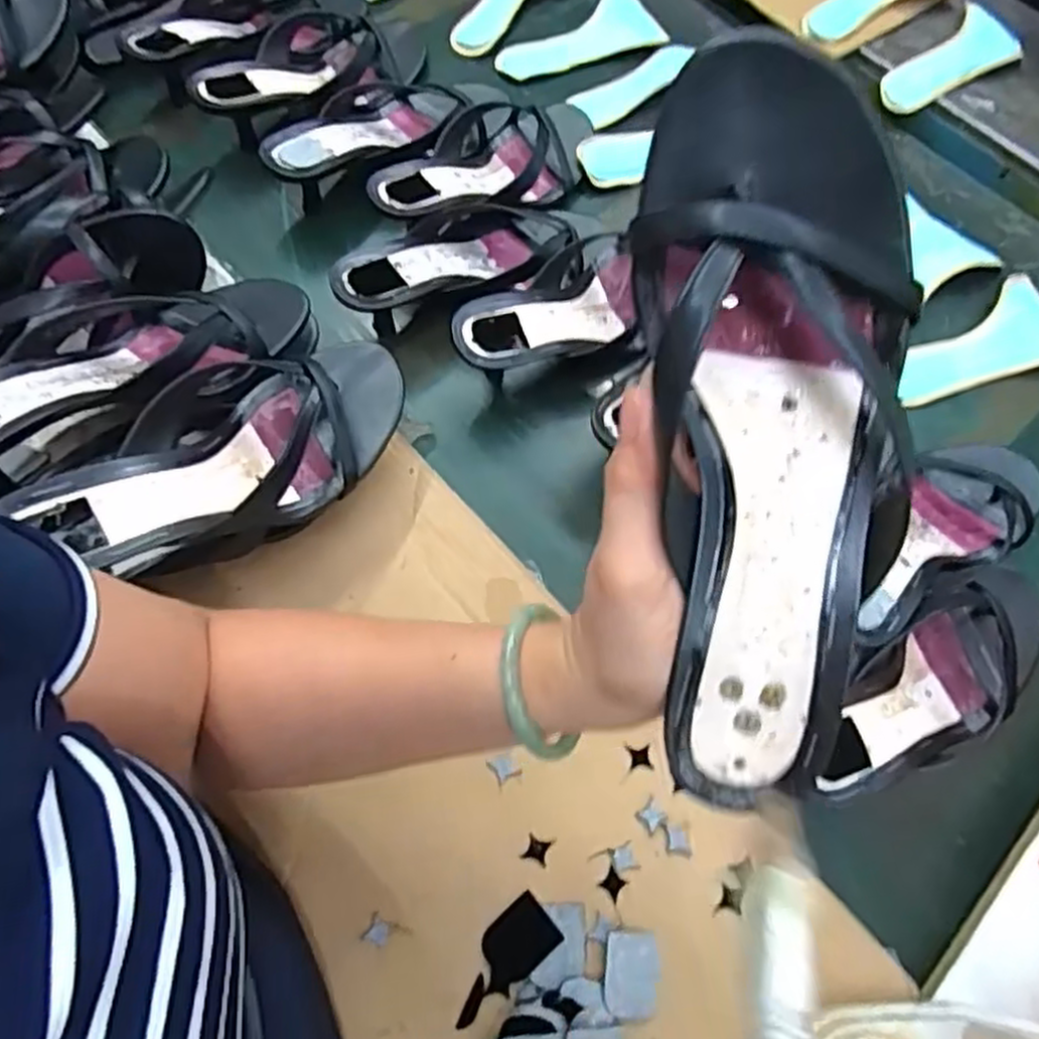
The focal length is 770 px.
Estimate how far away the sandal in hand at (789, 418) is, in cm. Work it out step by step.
Opposite edges: (751, 28), (809, 788)
Actual span: about 24.6 cm
Span in pixels = sqrt((809 - 751)^2 + (788 - 28)^2) = 762 px
Distance from the camera = focal length * actual span / span in pixels = 770 * 24.6 / 762 = 24.9 cm
